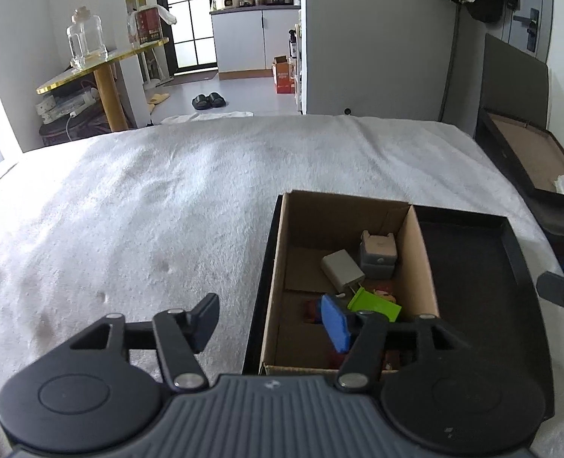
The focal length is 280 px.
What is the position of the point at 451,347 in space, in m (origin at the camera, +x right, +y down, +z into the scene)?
(0.056, 0.039, 0.074)

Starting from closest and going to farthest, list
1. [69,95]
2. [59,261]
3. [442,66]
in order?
1. [59,261]
2. [69,95]
3. [442,66]

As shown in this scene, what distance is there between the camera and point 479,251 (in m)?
0.337

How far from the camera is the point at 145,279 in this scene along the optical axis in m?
0.319

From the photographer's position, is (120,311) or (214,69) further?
(214,69)

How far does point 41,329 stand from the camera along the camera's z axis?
10.22 inches

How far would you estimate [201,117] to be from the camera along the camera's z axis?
1649 mm

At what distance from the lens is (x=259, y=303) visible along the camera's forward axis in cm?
28.9

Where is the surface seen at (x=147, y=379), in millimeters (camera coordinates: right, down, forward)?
(-32, 37, 55)

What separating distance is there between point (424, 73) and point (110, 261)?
65.69 inches

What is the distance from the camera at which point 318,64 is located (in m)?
1.270

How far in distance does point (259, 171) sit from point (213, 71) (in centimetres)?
265.3

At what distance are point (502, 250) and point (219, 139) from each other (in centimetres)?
59.6

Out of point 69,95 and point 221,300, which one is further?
point 69,95

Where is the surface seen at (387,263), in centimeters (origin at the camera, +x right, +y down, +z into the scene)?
(11.5, 3.8, 28.9)

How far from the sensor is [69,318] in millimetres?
277

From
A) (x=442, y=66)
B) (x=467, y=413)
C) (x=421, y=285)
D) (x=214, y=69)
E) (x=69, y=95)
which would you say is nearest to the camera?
(x=467, y=413)

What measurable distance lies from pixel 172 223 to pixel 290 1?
255.8 centimetres

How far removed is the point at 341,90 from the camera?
137.5 centimetres

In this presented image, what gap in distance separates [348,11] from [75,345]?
5.033 feet

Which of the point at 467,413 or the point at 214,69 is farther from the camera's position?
the point at 214,69

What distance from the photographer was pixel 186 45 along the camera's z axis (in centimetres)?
238.1

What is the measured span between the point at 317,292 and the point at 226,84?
2371 millimetres
